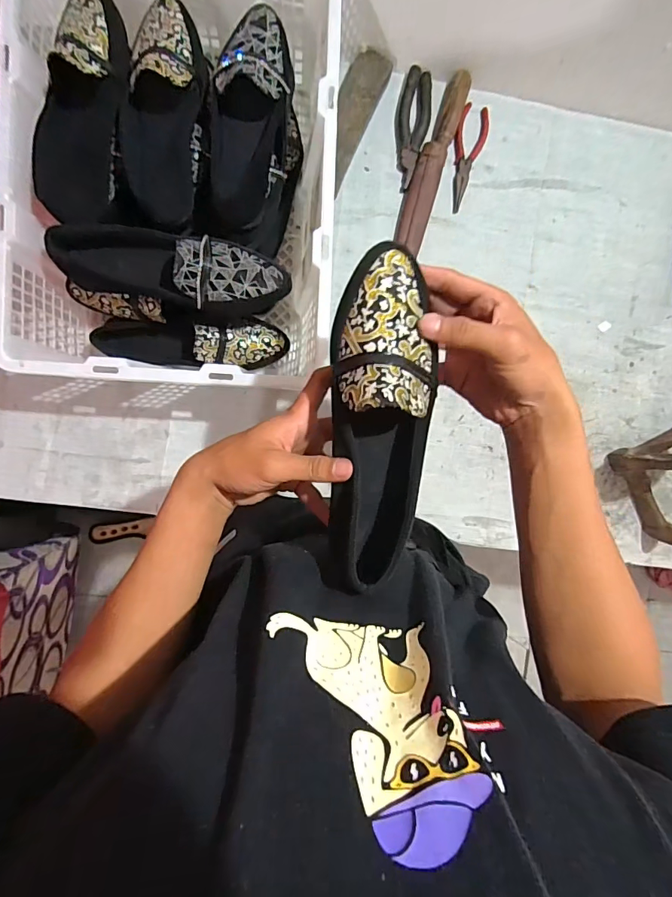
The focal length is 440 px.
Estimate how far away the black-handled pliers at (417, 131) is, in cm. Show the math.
Edge pixels: (421, 67), (400, 191)
Real size across the view ≈ 18.3 cm
Apparent size = √((421 − 400)² + (191 − 67)²) = 126 px
Distance from the camera = focal length × real size / apparent size = 440 × 18.3 / 126 = 63.9 cm
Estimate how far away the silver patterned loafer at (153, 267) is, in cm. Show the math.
Edge pixels: (44, 237), (290, 292)
Real size across the view ≈ 29.2 cm
Apparent size = √((290 − 44)² + (292 − 237)²) = 252 px
Distance from the camera = focal length × real size / apparent size = 440 × 29.2 / 252 = 51.0 cm
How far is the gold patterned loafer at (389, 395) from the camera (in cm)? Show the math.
Edge pixels: (380, 242), (380, 580)
Real size across the view ≈ 24.6 cm
Apparent size = 580 − 242 = 338 px
Distance from the camera = focal length × real size / apparent size = 440 × 24.6 / 338 = 32.0 cm
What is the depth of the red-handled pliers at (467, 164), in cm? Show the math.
Edge pixels: (487, 109), (452, 212)
Real size across the view ≈ 16.2 cm
Apparent size = √((487 − 452)² + (212 − 109)²) = 109 px
Distance from the camera = focal length × real size / apparent size = 440 × 16.2 / 109 = 65.4 cm
